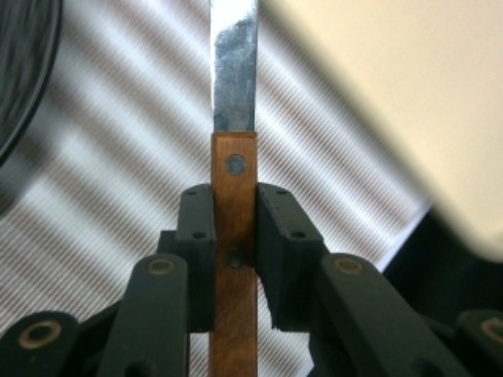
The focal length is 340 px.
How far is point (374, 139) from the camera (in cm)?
17.3
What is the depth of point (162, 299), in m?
0.060
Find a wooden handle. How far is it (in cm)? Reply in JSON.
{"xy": [231, 145], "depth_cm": 8.9}
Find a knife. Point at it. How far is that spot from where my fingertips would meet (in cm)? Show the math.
Where the fingertips would meet: pixel (235, 211), depth: about 11.4 cm
Knife: pixel (241, 332), depth: about 9.3 cm
Ahead = object depth - fingertip depth = 9.3 - 11.4 = -2.1 cm
Right of the fingertips: about 0.0 cm
Down from the fingertips: about 3.2 cm
Distance = sqrt(ahead^2 + right^2 + down^2) = sqrt((-2.1)^2 + 0.0^2 + 3.2^2) = 3.8 cm
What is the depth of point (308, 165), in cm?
16.7
